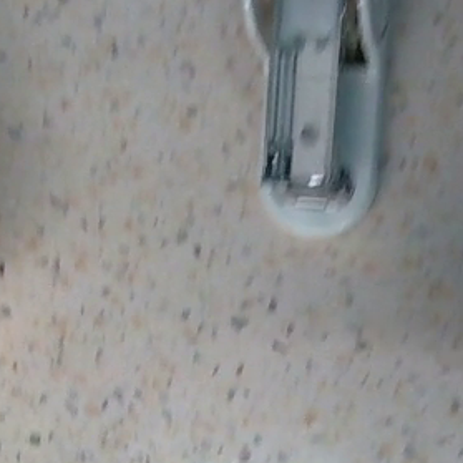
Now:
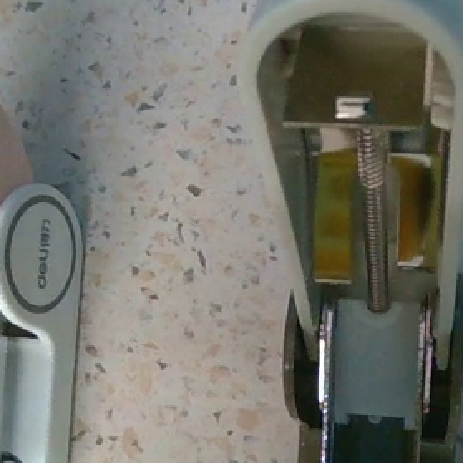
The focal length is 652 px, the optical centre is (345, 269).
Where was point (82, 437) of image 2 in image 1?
[387, 163]
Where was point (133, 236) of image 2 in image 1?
out of view
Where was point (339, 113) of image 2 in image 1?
out of view
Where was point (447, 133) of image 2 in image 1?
out of view
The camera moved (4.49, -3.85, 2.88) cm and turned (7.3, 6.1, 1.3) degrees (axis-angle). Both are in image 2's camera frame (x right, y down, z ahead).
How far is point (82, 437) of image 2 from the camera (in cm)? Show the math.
Same point in image 1: (387, 163)
Lens distortion: small
With the camera's turn undone = (387, 163) rotated by (-7.3, -6.1, -1.3) degrees = (316, 247)
Shift in x = 316 − 82 = 234 px
Pixels from centre = 316 − 345 = -29 px
Depth = (focal length × move right − pixels from centre × move ahead) / shift = (652 × 4.49 − (-29) × 2.88) / 234 = (2927.48 − (-83.52)) / 234 = 3011 / 234 = 12.9 cm
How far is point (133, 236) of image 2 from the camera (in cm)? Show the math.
Same point in image 1: out of view, so can't triangulate
Depth by eye ≈ 12.8 cm
